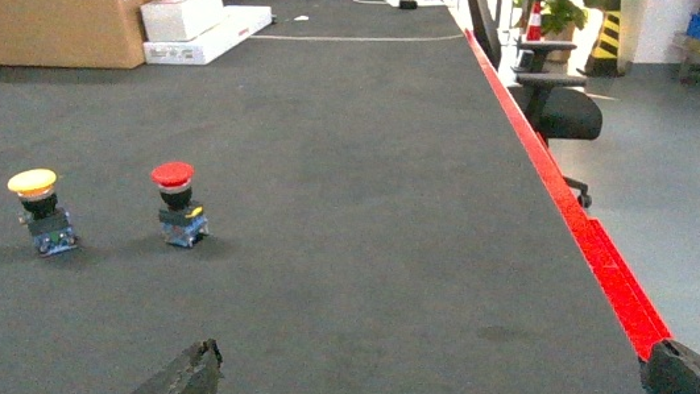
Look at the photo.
[request] How far into the scene is the red edge strip, counting from the camera? Measure in cm. Digits only.
[reply] 43.6
[request] Right or left: which way to slide the gripper toward the red edge strip?
[reply] right
